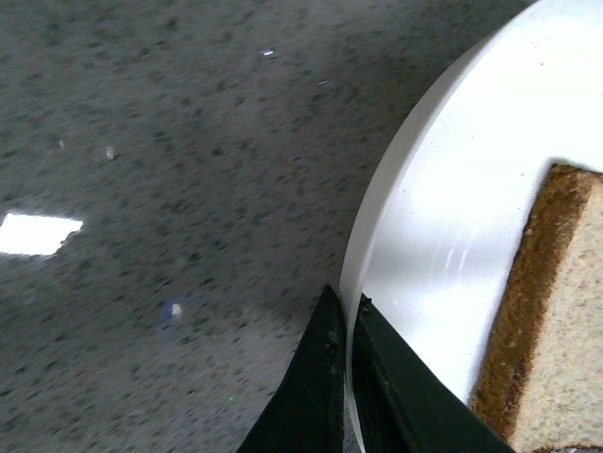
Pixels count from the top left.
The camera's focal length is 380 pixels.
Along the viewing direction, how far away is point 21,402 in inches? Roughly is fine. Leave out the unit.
4
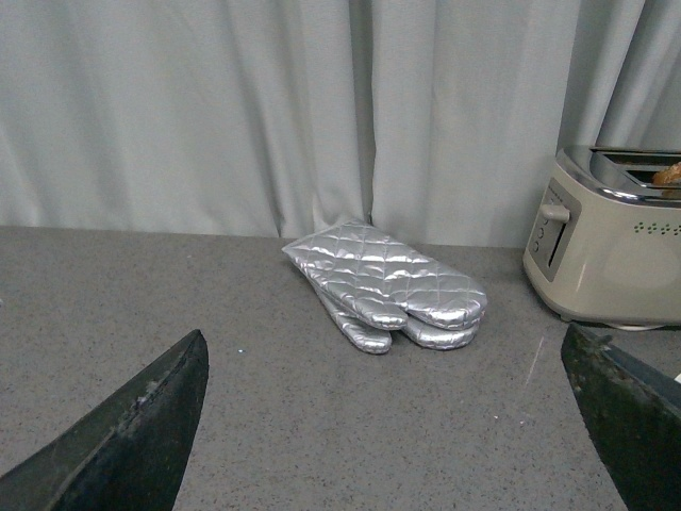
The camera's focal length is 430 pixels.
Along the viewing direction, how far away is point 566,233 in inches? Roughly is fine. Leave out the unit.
20
